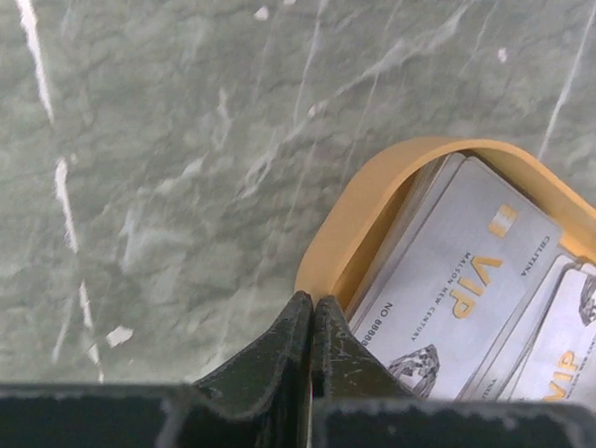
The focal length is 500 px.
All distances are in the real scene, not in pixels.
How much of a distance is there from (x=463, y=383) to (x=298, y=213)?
9.3 centimetres

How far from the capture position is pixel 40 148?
16.2 cm

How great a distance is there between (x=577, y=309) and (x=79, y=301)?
0.644 ft

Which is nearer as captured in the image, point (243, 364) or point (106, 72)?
point (243, 364)

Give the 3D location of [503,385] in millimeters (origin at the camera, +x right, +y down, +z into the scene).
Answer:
(87, 68, 200)

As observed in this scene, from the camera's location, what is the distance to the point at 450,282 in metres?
0.174

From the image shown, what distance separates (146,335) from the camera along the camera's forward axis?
0.182 meters

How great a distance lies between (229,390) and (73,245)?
0.375 ft

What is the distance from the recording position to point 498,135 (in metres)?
0.195

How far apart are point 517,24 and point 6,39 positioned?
175 millimetres

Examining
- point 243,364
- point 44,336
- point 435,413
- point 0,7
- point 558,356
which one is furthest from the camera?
point 558,356

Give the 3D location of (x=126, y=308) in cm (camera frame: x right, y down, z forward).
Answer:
(-6.0, 3.0, 17.9)

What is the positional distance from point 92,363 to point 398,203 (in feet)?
0.404

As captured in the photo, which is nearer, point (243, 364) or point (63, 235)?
point (243, 364)

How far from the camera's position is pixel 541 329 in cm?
19.6

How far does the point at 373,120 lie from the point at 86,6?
99 millimetres

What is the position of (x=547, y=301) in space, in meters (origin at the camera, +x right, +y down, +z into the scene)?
(0.102, 0.032, 0.193)

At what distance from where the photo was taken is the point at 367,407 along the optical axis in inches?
1.29

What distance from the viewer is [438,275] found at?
0.564 ft

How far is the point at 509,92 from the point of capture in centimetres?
19.2

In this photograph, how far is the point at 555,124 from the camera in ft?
0.655

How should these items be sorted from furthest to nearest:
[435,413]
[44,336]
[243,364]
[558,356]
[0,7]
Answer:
[558,356] → [44,336] → [0,7] → [243,364] → [435,413]

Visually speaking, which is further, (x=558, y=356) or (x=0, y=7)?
(x=558, y=356)
